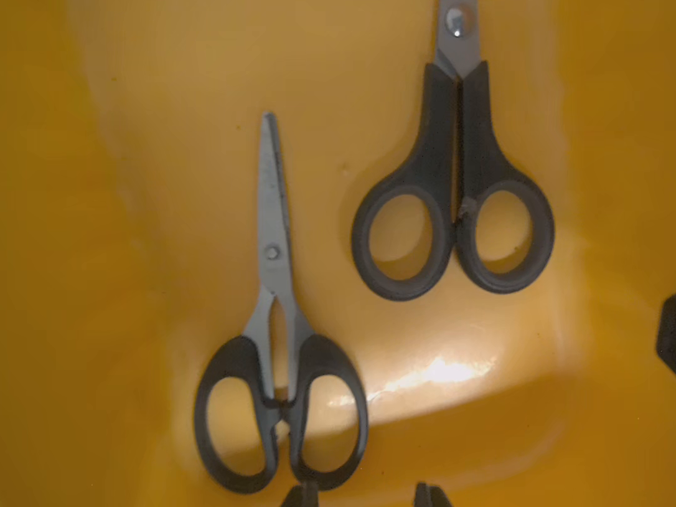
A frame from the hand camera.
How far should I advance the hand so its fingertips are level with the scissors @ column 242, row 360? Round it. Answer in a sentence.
The scissors @ column 242, row 360 lies ahead of the gripper tips, along the gripper axis, by 0.05 meters.
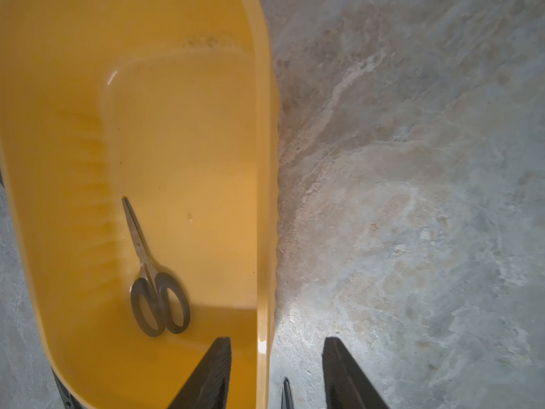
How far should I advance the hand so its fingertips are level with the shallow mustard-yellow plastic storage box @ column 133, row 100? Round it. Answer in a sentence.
The shallow mustard-yellow plastic storage box @ column 133, row 100 lies ahead of the gripper tips, along the gripper axis, by 0.13 meters.
